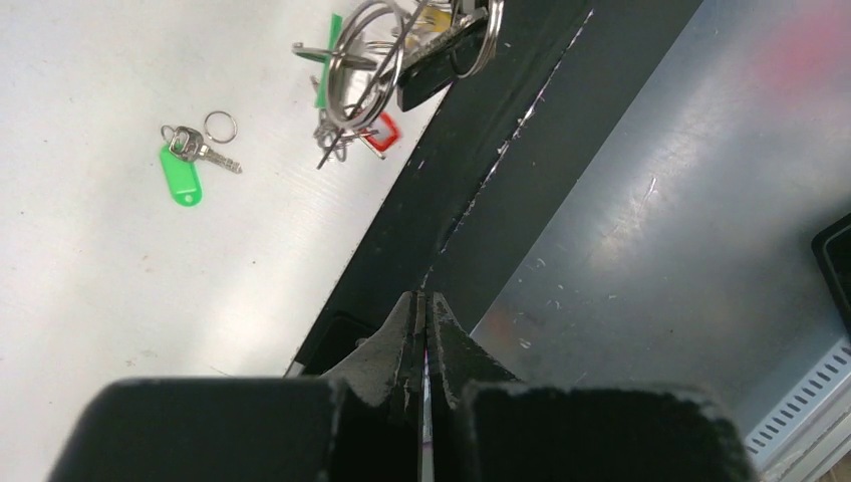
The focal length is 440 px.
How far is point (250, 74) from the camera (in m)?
0.314
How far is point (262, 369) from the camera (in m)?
0.394
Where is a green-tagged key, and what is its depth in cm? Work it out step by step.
Position in the image: (182, 176)
Edge pixels: (175, 155), (191, 206)
Size in the image = √((191 − 175)² + (206 − 155)²) = 53 px
Physical size ≈ 4.0 cm
Distance from the camera = focal length × physical size ÷ size in the image = 440 × 4.0 ÷ 53 = 33.2 cm
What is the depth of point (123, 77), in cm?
30.8
